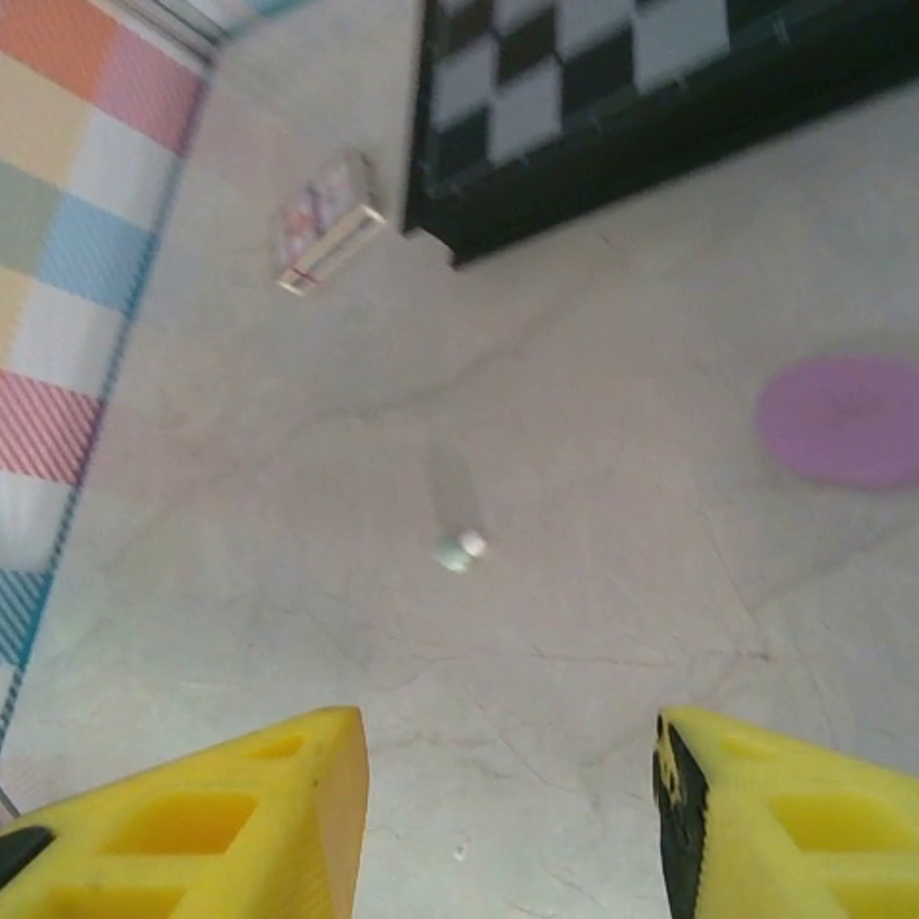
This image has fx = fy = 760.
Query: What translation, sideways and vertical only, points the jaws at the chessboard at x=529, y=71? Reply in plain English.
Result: 13 mm right and 82 mm up, roughly.
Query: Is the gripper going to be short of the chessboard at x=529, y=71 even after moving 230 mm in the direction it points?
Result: yes
